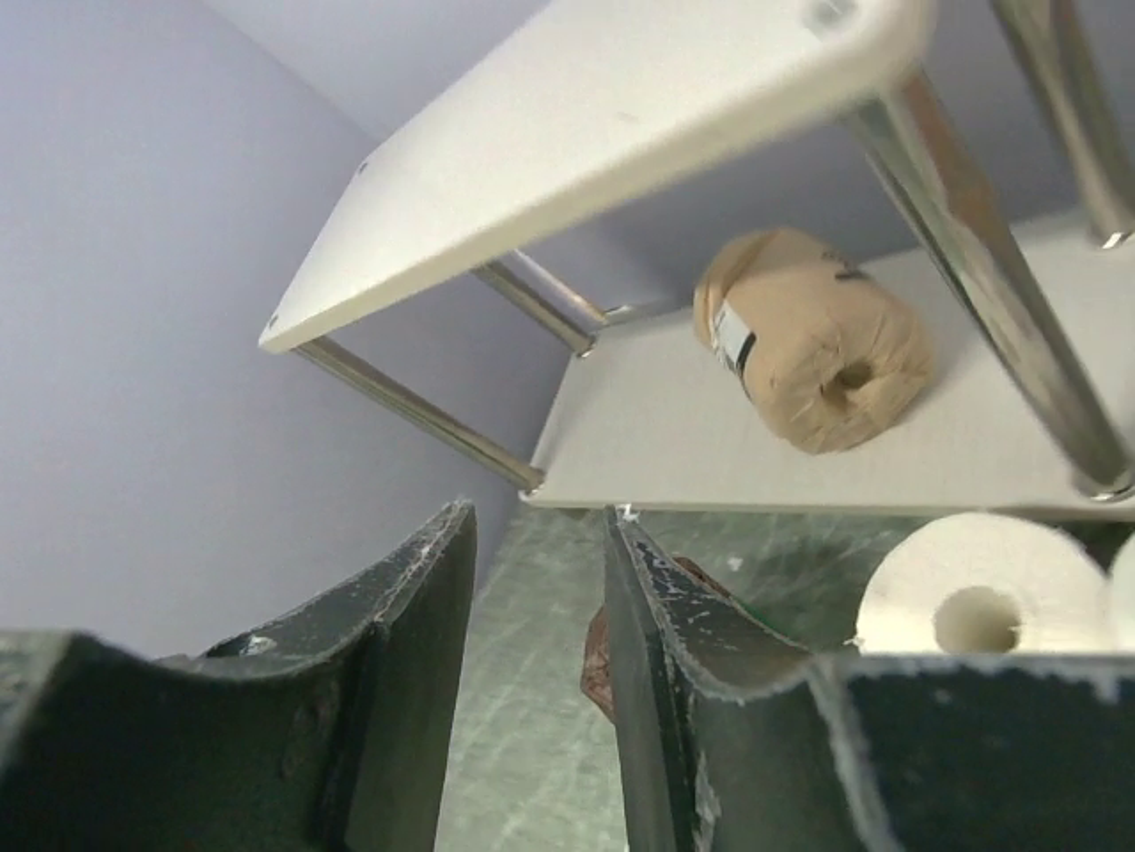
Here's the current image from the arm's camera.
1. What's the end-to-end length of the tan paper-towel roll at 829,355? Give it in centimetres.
15.3 centimetres.
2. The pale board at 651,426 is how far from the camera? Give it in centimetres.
59.7 centimetres.
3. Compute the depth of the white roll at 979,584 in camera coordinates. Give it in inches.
12.5 inches.
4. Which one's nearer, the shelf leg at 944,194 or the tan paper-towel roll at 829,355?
The shelf leg.
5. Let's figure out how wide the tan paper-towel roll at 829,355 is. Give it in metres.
0.095 metres.
